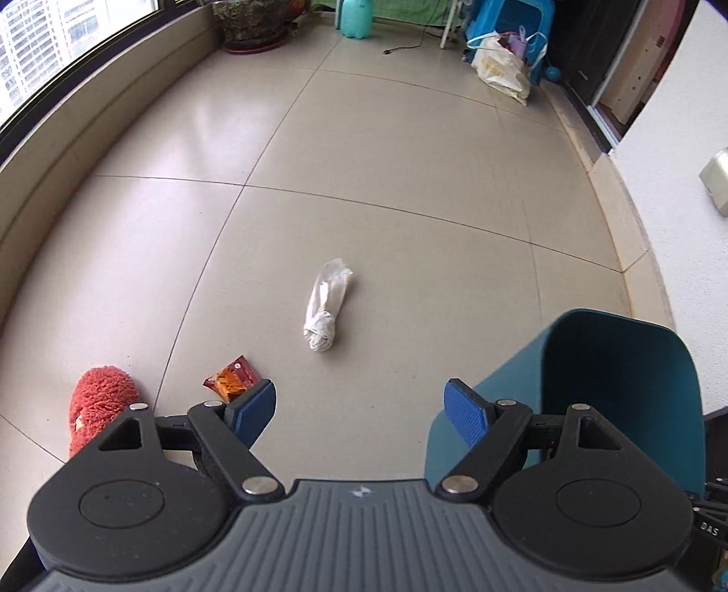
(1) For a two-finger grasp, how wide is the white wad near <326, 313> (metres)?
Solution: 0.050m.
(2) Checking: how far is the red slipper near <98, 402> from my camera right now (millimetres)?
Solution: 337mm.
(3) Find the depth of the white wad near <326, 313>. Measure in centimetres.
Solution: 48.2cm.
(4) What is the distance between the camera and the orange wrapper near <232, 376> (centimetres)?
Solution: 44.0cm.
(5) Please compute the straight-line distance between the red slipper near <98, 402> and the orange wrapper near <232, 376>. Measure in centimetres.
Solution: 20.2cm.
